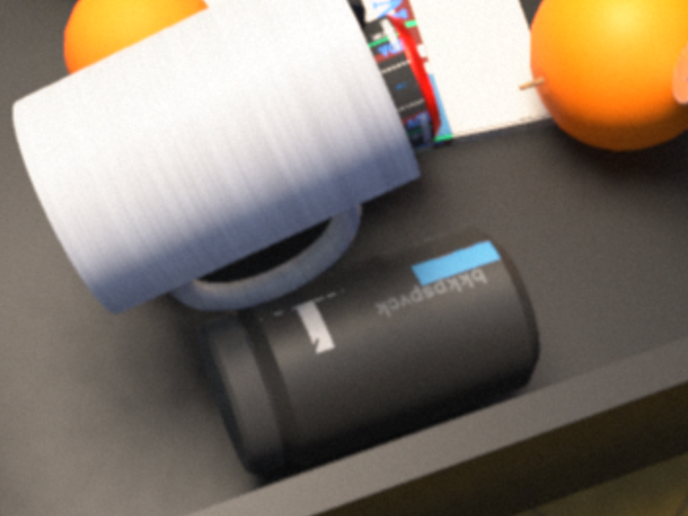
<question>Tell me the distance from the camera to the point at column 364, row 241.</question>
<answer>59.4 centimetres.</answer>
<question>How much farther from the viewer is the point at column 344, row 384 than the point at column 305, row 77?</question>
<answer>7.4 centimetres.</answer>
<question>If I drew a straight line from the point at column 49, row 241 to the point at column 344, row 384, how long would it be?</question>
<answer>15.8 centimetres.</answer>
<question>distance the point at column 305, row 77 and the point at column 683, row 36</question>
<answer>19.0 centimetres.</answer>
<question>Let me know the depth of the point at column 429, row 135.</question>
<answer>55.4 centimetres.</answer>
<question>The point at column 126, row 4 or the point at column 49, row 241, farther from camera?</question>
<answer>The point at column 49, row 241.</answer>
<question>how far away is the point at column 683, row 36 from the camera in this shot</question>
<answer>55.4 centimetres.</answer>
